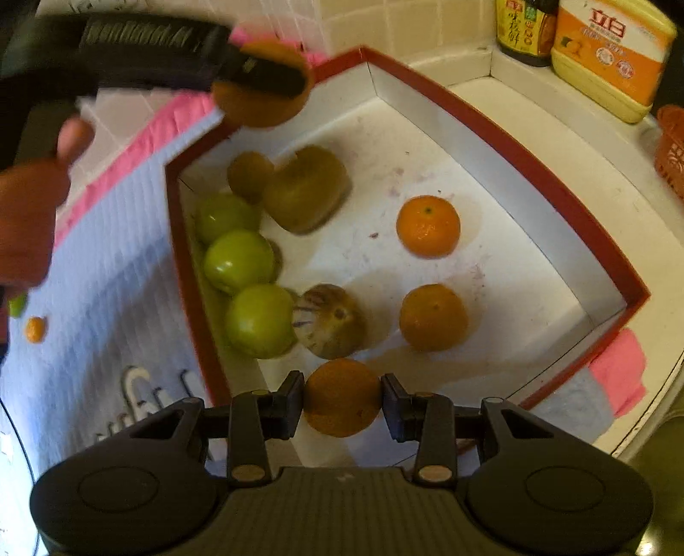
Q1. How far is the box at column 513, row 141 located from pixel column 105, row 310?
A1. 39.5 cm

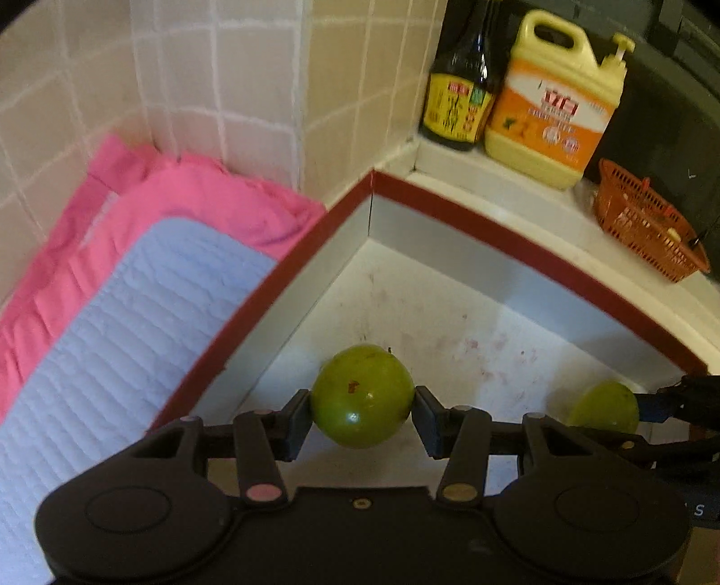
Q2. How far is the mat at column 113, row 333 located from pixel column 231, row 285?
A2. 10.2 cm

